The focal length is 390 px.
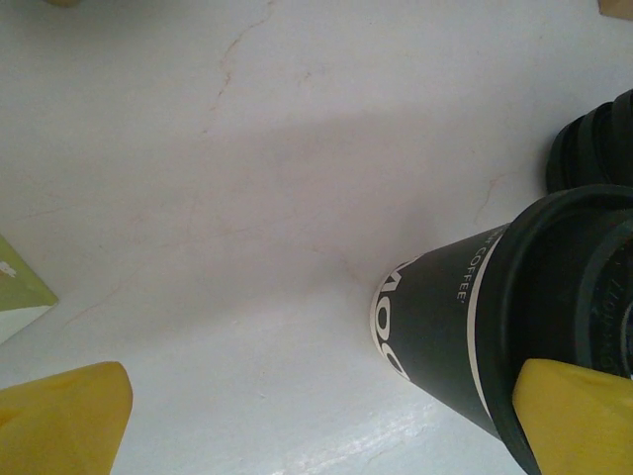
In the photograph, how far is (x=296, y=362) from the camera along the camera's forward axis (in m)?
0.187

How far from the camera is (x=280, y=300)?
189 mm

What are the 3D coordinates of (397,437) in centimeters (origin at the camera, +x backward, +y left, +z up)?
(-19.6, -4.1, -10.2)

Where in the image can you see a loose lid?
[593,148]

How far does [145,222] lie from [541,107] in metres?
0.252

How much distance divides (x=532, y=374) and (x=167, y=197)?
15.8 centimetres

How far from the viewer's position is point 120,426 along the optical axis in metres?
0.091

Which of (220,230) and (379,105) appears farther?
(379,105)

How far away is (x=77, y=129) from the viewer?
17.3cm

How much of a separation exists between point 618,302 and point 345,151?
0.477 feet

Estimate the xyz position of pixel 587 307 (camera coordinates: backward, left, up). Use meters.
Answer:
(-0.088, -0.062, -0.016)

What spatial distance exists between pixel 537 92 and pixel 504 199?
0.082 meters

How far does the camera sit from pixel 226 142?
0.192 m

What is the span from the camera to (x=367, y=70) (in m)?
0.220

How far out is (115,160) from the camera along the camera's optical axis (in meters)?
0.176

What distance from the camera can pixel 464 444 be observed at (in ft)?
0.677

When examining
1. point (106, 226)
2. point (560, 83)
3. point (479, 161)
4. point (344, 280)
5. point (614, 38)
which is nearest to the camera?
point (106, 226)

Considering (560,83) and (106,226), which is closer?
(106,226)
